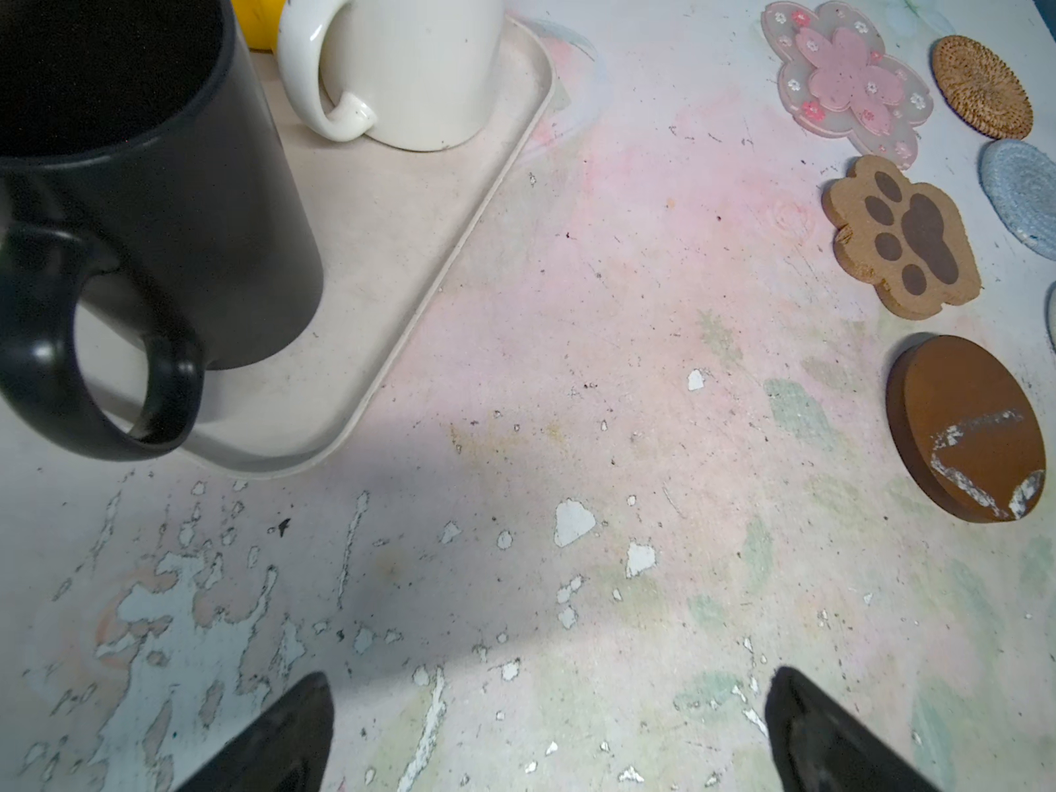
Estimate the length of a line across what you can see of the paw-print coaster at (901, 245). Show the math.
True span ≈ 12.1 cm
Edge pixels: (837, 181), (971, 299)
Apparent span = √((971 − 837)² + (299 − 181)²) = 179 px
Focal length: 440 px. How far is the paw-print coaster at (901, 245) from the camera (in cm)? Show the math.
Distance from the camera = focal length × true span ÷ apparent span = 440 × 12.1 ÷ 179 = 29.7 cm
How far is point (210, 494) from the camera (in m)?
0.167
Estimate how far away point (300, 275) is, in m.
0.167
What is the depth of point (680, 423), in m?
0.227
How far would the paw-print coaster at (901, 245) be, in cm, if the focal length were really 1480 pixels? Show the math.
Distance from the camera = focal length × true span ÷ apparent span = 1480 × 12.1 ÷ 179 = 100.0 cm
